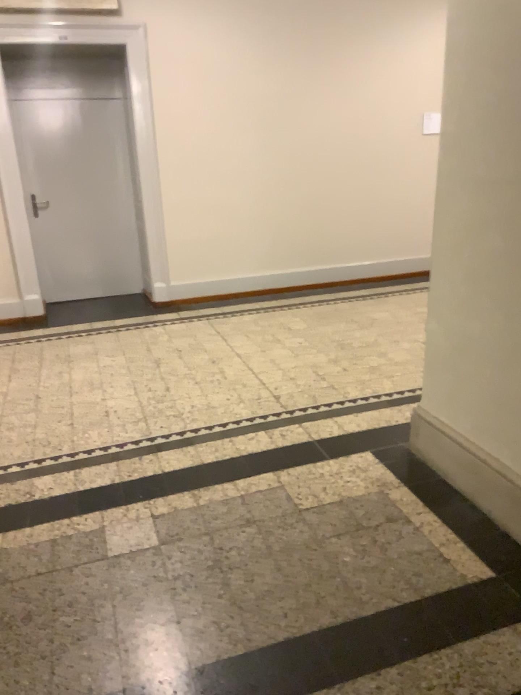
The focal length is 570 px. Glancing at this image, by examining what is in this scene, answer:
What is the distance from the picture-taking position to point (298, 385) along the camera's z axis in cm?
368

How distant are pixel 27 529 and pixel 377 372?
2.38m

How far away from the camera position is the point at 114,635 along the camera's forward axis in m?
1.85

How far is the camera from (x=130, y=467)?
9.26 feet

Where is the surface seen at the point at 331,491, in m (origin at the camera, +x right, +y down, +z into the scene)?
(0.32, 0.68, 2.57)

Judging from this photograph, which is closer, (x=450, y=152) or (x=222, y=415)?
(x=450, y=152)

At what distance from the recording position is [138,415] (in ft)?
11.0

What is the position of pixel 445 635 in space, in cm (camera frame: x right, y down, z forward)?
(59, 93, 180)

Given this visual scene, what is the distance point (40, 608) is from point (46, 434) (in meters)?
1.35

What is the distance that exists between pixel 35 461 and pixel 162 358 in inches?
59.2

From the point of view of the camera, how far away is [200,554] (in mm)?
2203

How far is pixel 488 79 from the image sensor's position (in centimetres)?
208

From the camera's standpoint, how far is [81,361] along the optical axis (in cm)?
428

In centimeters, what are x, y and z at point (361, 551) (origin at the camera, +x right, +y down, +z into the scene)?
(39, 81, 218)

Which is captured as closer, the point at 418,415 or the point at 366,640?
the point at 366,640

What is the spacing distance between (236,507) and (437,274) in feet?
4.46

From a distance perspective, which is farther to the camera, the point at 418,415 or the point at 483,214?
the point at 418,415

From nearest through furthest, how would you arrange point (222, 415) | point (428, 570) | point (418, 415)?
point (428, 570), point (418, 415), point (222, 415)

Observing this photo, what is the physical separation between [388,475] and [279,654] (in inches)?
43.8

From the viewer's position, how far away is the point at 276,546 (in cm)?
223

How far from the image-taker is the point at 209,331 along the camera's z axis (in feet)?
15.9

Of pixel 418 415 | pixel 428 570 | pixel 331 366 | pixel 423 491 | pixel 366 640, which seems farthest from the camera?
pixel 331 366

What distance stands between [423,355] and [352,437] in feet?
1.94
